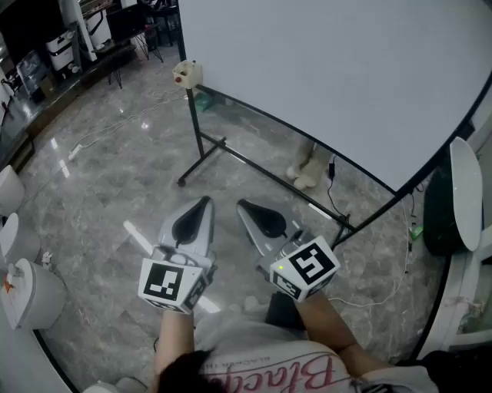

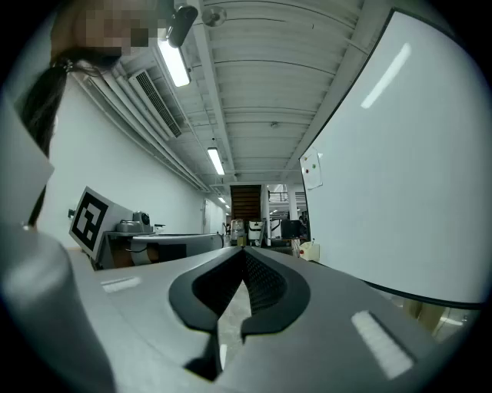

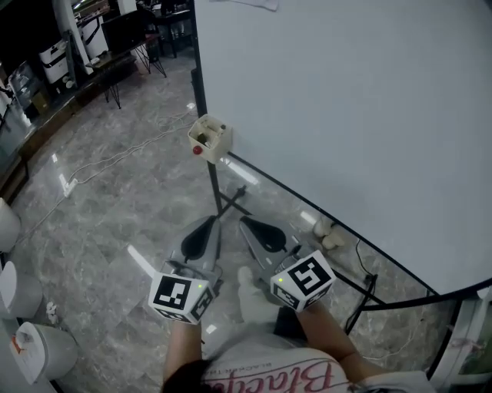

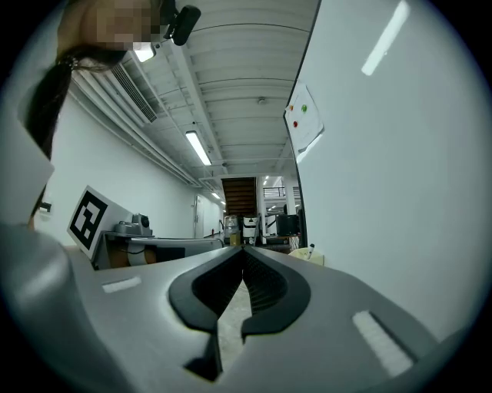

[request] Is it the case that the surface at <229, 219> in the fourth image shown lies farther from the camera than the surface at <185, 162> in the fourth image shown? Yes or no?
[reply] yes
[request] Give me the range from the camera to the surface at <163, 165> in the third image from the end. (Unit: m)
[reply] I'd estimate 2.10 m.
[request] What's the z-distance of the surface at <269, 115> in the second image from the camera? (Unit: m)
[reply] 1.47 m or so.
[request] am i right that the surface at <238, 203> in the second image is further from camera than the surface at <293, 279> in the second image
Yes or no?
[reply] yes
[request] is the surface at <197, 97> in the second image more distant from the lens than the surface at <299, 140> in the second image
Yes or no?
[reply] no
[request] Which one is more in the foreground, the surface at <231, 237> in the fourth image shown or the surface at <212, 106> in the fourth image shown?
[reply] The surface at <212, 106> in the fourth image shown is closer.
